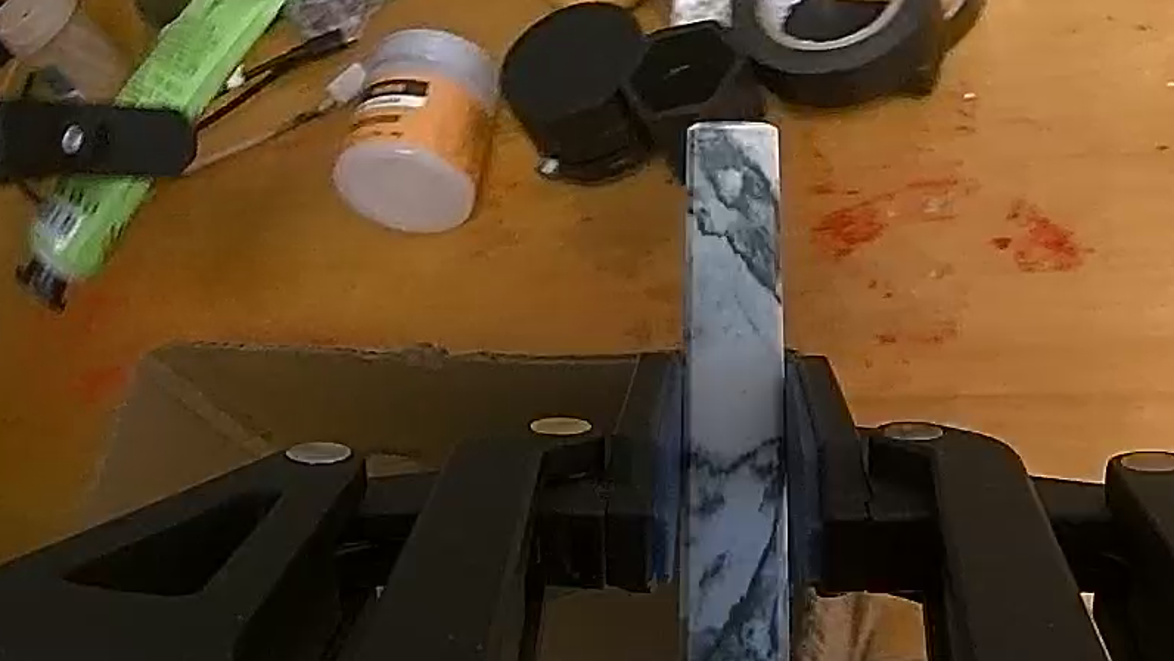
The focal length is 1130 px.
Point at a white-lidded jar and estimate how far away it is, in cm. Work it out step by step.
Position in the image: (422, 120)
Opposite edges: (390, 228), (453, 34)
Size in pixels = sqrt((453 - 390)**2 + (228 - 34)**2) = 204 px
Physical size ~ 7.8 cm
Depth = focal length * physical size / size in pixels = 1130 * 7.8 / 204 = 43.2 cm
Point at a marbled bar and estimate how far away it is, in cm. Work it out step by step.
Position in the image: (733, 480)
Opposite edges: (686, 404), (783, 401)
Size in pixels = sqrt((783 - 686)**2 + (404 - 401)**2) = 97 px
Physical size ~ 1.1 cm
Depth = focal length * physical size / size in pixels = 1130 * 1.1 / 97 = 12.8 cm
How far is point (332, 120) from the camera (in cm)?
50.6
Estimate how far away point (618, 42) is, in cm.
39.8
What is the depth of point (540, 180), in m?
0.432
